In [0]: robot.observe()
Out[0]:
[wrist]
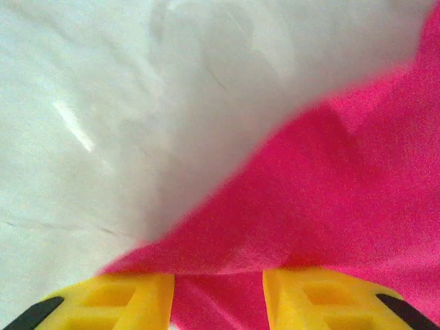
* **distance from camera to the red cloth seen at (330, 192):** 8.6 cm
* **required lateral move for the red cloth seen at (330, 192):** right
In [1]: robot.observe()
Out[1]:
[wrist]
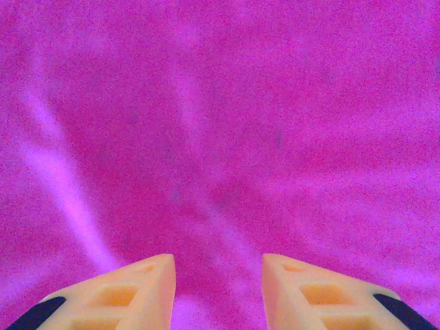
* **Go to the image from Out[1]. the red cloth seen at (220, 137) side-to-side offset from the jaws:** right 0.1 cm
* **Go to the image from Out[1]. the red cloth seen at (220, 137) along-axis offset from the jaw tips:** 4.1 cm
